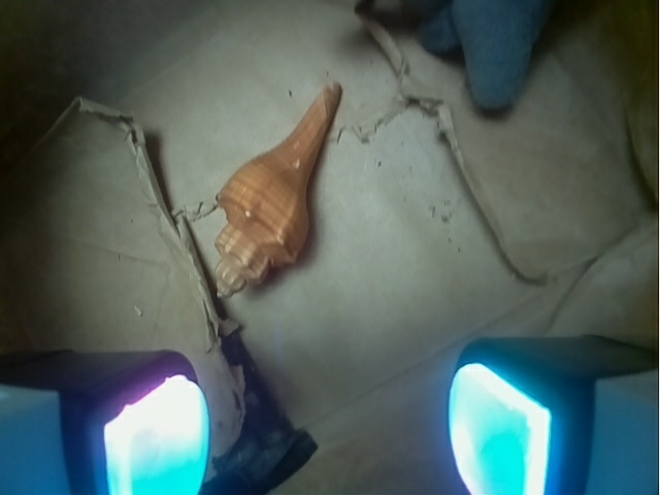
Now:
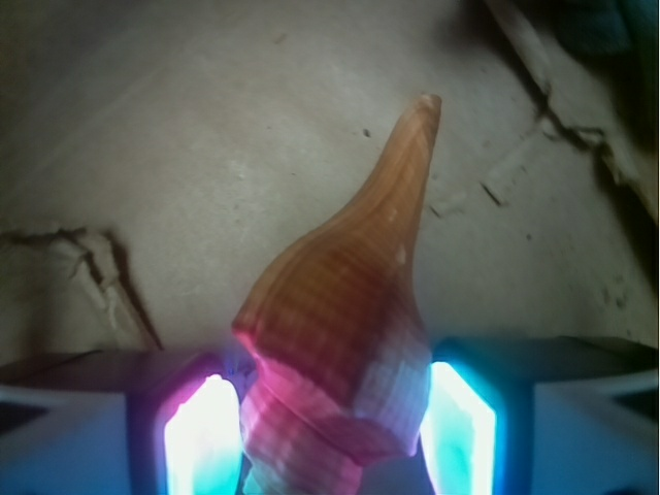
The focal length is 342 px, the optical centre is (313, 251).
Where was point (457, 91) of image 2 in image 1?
[351, 73]
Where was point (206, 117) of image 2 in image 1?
[210, 80]
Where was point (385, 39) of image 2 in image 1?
[314, 42]
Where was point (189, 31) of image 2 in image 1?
[209, 33]
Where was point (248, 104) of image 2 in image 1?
[232, 74]
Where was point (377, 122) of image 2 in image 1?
[299, 88]
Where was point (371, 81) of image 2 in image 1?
[301, 66]
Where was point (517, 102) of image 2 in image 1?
[388, 82]
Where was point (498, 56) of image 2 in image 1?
[383, 53]
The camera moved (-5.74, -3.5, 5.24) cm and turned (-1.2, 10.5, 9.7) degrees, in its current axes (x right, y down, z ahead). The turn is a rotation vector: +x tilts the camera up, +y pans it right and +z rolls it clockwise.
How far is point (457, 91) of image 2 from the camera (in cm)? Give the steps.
Same point in image 1: (351, 73)
Lens distortion: small
Corrected for the turn = (351, 73) rotated by (1.2, -10.5, -9.7) degrees = (257, 64)
Parallax in x = 257 − 457 = -200 px
Pixels from centre = 257 − 313 = -56 px
Depth = (focal length × move right − pixels from centre × move ahead) / parallax = (342 × (-5.74) − (-56) × 5.24) / (-200) = (-1963.08 − (-293.44)) / (-200) = -1669.64 / (-200) = 8.3 cm
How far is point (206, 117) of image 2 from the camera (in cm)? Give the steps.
Same point in image 1: (210, 80)
Lens distortion: small
Corrected for the turn = (210, 80) rotated by (1.2, -10.5, -9.7) degrees = (104, 83)
Parallax in x = 104 − 206 = -102 px
Pixels from centre = 104 − 313 = -209 px
Depth = (focal length × move right − pixels from centre × move ahead) / parallax = (342 × (-5.74) − (-209) × 5.24) / (-102) = (-1963.08 − (-1095.16)) / (-102) = -867.92 / (-102) = 8.5 cm
